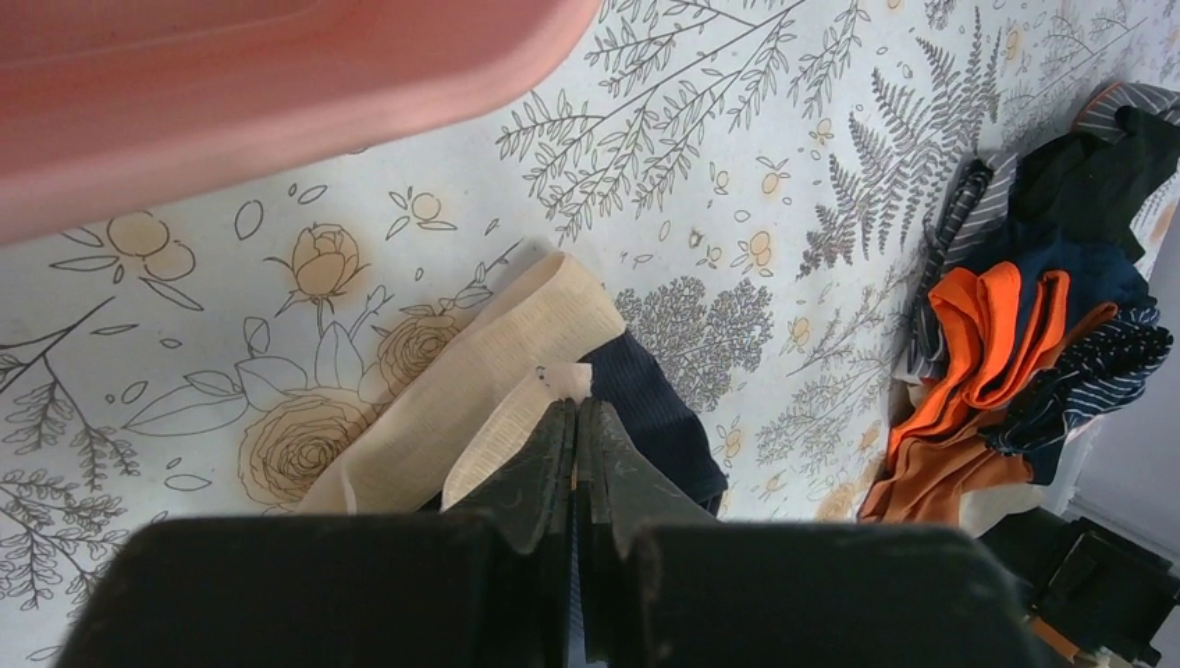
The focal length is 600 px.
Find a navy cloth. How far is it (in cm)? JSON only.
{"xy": [1095, 379], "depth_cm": 32.7}
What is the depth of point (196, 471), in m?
0.154
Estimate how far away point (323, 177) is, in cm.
14.4
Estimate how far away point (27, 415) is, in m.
0.129
